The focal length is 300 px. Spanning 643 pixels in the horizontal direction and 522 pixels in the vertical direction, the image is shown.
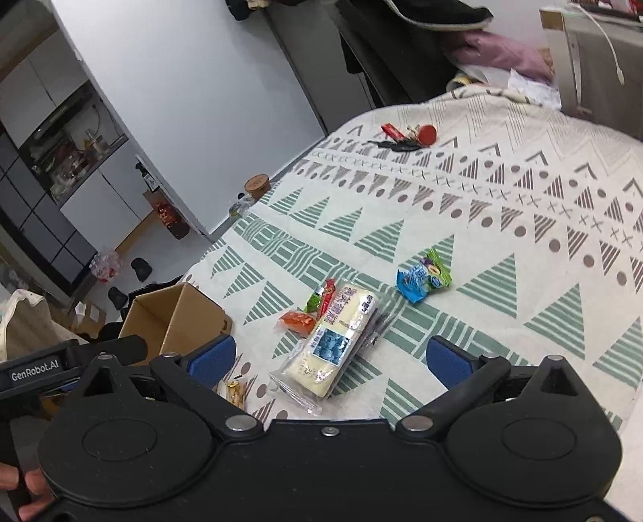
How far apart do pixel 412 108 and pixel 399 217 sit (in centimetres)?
33.1

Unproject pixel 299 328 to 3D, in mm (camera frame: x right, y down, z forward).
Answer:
(-36, 76, 351)

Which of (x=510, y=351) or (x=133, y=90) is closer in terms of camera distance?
(x=510, y=351)

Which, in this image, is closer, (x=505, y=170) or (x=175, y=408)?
(x=175, y=408)

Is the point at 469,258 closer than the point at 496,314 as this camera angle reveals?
No

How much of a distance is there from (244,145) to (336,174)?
112.8 centimetres

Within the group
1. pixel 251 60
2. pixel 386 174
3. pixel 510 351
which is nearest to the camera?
pixel 510 351

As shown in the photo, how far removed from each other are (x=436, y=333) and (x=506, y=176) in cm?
26.6

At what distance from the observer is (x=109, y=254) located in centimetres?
196.5

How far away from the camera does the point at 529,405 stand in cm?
5.4

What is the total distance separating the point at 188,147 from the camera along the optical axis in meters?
1.295

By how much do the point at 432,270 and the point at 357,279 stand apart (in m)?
0.103

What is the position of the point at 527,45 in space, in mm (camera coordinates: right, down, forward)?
(584, -644, 554)

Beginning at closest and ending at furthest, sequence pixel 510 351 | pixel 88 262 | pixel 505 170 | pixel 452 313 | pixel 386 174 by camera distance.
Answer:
pixel 510 351, pixel 452 313, pixel 505 170, pixel 386 174, pixel 88 262

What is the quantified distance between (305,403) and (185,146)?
1.424 m

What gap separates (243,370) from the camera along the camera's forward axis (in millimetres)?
357

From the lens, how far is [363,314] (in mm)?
290

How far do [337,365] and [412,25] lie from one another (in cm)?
86.8

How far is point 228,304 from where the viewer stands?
0.453m

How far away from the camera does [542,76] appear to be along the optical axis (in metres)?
0.534

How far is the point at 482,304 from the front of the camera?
0.899 feet

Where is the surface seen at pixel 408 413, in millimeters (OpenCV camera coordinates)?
(71, 133, 238)

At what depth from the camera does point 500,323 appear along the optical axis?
0.252 metres
